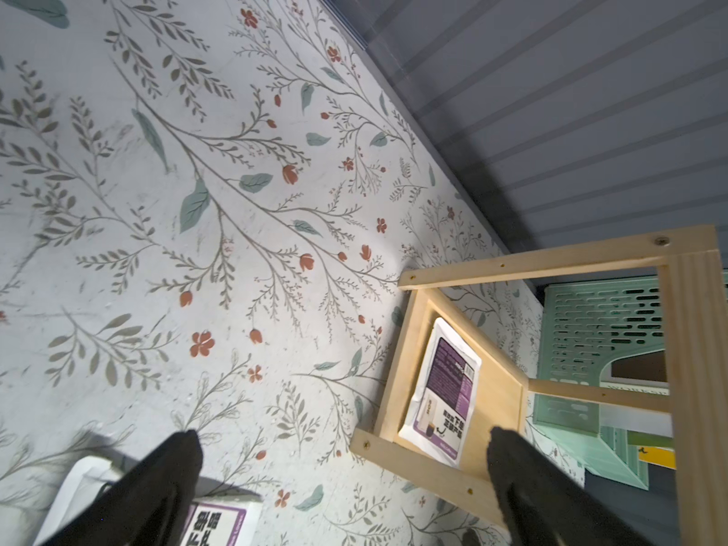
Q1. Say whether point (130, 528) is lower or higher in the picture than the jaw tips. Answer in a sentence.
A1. In the picture, point (130, 528) appears lower than the jaw tips.

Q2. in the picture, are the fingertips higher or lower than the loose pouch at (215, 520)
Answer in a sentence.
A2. The fingertips are higher in the picture.

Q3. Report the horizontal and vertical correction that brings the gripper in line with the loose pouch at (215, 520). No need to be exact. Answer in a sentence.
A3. Shift 8 cm left and 13 cm down.

